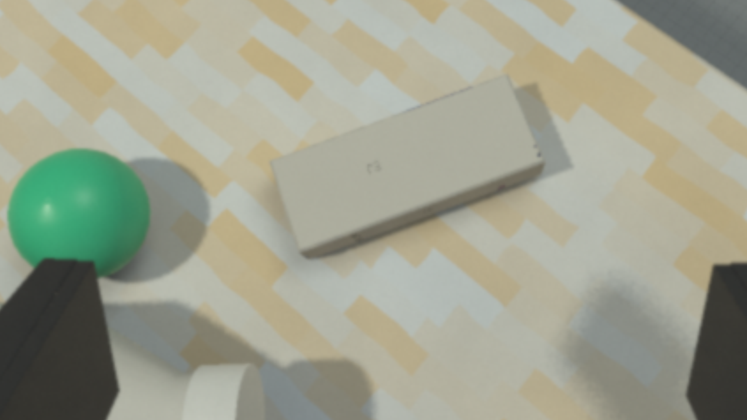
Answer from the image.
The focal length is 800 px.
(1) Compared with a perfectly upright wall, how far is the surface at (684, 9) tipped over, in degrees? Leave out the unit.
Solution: 90
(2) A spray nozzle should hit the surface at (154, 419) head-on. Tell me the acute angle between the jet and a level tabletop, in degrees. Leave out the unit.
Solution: 58
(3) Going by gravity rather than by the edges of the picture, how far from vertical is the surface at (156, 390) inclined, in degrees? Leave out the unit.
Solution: 42
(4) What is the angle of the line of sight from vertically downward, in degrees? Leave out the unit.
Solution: 13
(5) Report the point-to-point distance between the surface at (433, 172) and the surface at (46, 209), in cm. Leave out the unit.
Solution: 10.9
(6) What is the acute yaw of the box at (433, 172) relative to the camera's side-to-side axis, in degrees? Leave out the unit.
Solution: 19
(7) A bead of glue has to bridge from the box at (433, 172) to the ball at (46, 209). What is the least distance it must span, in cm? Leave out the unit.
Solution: 3.8
